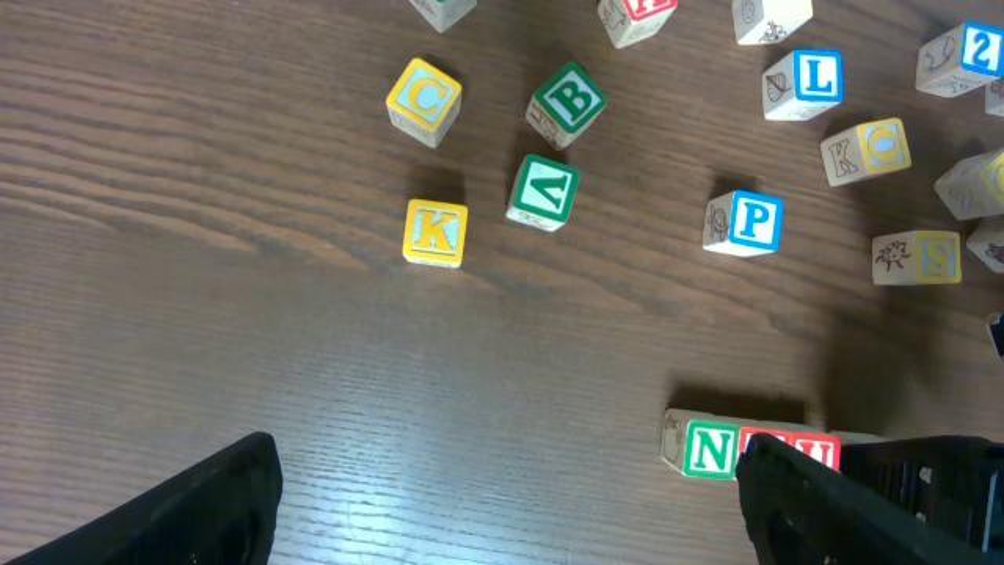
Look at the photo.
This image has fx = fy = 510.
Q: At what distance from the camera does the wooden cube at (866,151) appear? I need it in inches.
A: about 11.4 in
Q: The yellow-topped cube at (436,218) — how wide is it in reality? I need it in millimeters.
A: about 31 mm
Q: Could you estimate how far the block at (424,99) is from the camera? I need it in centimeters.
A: about 26.2 cm
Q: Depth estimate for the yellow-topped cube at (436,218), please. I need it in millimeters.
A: about 259 mm
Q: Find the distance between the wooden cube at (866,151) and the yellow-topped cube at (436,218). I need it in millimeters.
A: about 247 mm
